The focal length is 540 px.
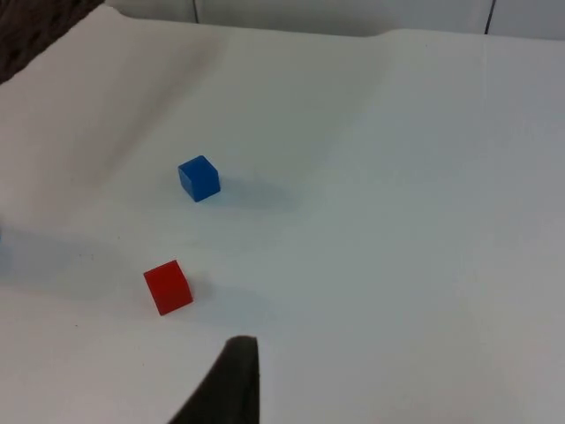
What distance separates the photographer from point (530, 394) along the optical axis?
1.304 ft

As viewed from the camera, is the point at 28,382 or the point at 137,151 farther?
the point at 137,151

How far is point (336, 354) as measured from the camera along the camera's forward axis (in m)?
0.423

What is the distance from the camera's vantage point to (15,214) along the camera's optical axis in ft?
1.754

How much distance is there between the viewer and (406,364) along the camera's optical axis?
0.416m

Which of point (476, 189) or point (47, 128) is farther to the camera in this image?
point (47, 128)

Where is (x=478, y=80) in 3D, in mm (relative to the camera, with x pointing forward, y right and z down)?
(648, 235, -175)

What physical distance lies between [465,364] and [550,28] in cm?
49.6

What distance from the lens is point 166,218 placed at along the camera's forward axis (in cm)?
52.3

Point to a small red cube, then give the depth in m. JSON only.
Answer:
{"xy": [169, 286], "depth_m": 0.439}

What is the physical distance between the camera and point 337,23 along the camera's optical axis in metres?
0.748

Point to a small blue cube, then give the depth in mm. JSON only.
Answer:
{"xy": [199, 177], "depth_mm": 517}

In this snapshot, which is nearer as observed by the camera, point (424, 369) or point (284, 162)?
point (424, 369)

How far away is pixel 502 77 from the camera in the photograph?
65.0 centimetres

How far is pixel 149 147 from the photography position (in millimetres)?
591

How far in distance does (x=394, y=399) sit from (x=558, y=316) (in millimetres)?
156

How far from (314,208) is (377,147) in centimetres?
11.1

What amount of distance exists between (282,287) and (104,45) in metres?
0.462

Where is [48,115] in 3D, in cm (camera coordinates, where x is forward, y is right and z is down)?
(63.4, -27.2, -13.1)
